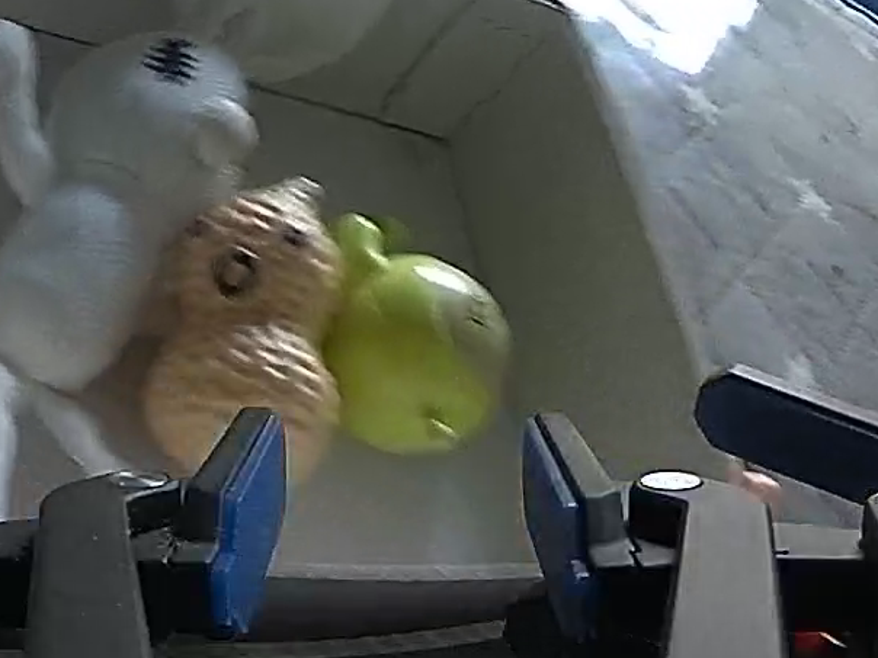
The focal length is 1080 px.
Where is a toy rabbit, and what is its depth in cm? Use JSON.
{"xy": [146, 134], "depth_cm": 23.9}
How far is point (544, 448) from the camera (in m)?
0.13
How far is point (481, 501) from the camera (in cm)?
28.3
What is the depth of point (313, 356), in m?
0.23
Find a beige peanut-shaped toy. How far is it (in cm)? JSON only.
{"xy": [258, 266], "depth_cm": 22.9}
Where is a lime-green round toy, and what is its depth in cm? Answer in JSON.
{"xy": [419, 344], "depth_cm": 24.8}
